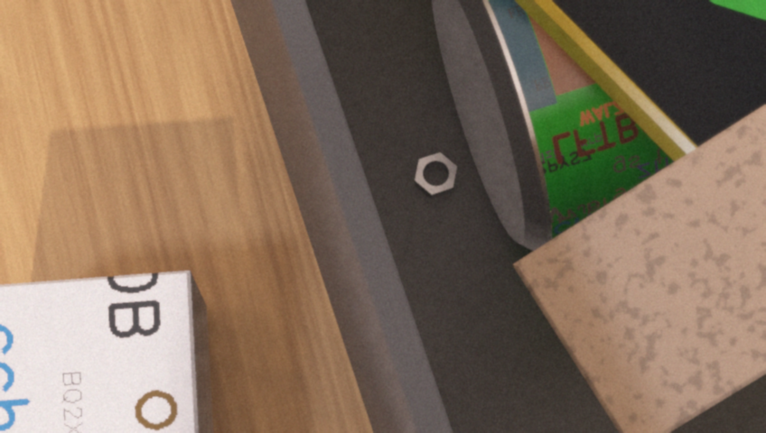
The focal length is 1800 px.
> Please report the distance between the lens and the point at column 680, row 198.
32.2 cm
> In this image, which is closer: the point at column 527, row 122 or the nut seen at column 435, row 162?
The point at column 527, row 122
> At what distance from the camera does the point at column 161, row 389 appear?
40.1 cm
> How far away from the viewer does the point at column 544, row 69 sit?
38.2 cm
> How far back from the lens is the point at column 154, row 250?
45.1 cm
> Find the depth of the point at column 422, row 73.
45.9 cm
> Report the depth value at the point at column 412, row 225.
44.9 cm
